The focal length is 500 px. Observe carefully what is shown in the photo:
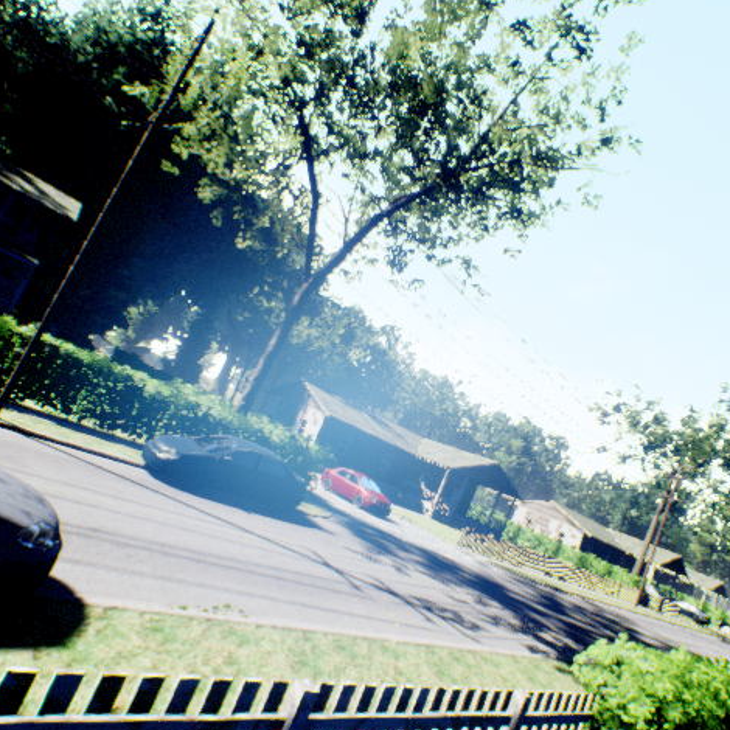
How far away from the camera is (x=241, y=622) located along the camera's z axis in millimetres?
6546

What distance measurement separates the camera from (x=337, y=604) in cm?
912

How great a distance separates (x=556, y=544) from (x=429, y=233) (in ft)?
115

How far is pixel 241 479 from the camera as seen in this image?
14724mm

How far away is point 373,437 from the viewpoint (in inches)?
1670

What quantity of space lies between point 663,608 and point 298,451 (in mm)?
42844

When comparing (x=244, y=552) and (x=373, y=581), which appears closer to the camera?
(x=244, y=552)

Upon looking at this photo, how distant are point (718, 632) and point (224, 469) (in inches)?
2318

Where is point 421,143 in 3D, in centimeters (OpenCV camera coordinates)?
(243, -902, 2086)

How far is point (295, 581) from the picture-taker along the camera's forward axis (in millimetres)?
9506

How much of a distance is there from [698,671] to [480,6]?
20.0 metres

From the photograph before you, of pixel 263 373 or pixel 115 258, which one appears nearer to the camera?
pixel 263 373

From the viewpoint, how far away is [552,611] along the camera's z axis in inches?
722

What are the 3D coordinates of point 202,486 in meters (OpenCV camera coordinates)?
(-4.46, 3.46, 14.13)

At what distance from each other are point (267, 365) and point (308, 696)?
19159 mm

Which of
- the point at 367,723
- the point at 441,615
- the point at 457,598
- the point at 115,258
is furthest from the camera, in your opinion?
the point at 115,258

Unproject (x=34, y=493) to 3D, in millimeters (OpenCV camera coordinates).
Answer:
(-3598, 1438, 5736)

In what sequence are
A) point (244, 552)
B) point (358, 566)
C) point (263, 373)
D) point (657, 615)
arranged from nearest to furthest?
point (244, 552) → point (358, 566) → point (263, 373) → point (657, 615)

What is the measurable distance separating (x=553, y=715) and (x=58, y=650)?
4.74 m

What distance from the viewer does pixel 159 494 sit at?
11999mm

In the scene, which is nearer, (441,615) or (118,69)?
(441,615)

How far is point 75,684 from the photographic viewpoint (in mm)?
2372

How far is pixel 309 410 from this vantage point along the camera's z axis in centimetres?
4183
